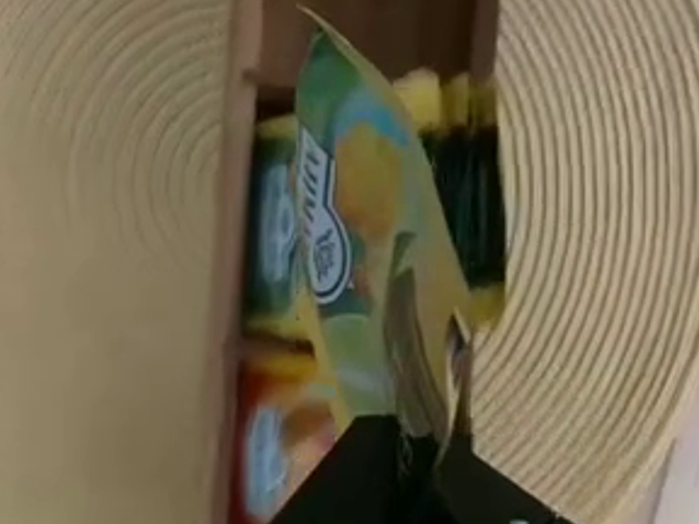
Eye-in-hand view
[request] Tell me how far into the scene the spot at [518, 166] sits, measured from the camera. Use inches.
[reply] about 11.7 inches
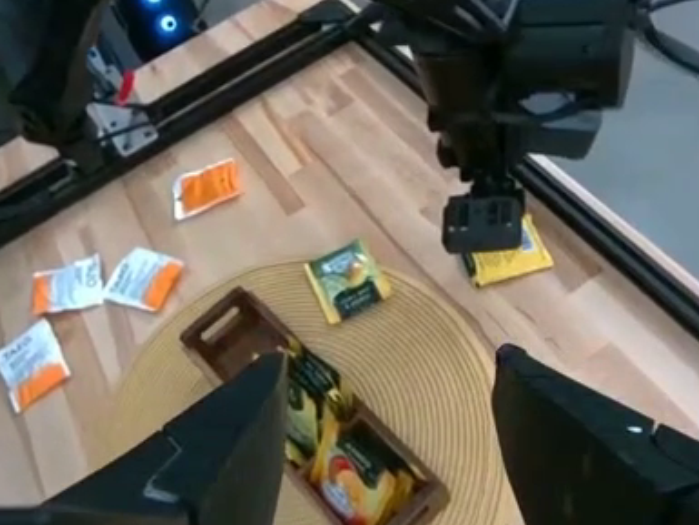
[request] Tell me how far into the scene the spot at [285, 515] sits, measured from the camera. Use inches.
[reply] about 18.3 inches
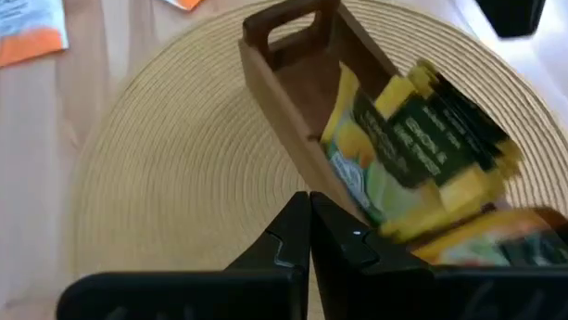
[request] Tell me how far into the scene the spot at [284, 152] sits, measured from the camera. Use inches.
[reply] about 8.8 inches
